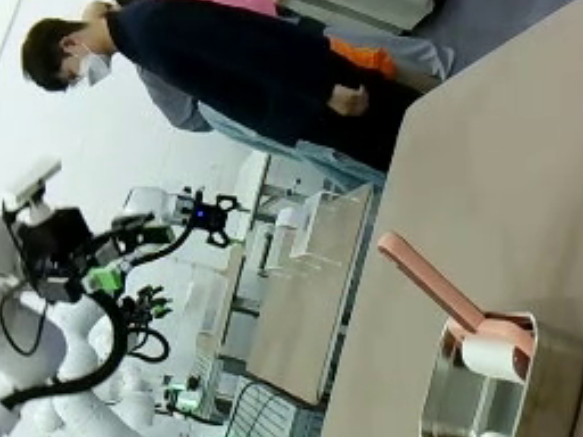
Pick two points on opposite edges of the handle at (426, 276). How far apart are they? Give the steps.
Physical span: about 10.7 cm
Edge pixels: (382, 236), (480, 325)
Span in the image = sqrt((480 - 382)^2 + (325 - 236)^2) = 132 px
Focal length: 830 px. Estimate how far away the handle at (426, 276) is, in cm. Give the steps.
Depth = focal length * physical span / span in the image = 830 * 10.7 / 132 = 67.3 cm
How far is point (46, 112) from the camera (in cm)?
381.7
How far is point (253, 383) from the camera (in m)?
2.786
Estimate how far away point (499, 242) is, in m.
0.827
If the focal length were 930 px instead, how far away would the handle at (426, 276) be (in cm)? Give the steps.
Depth = focal length * physical span / span in the image = 930 * 10.7 / 132 = 75.4 cm
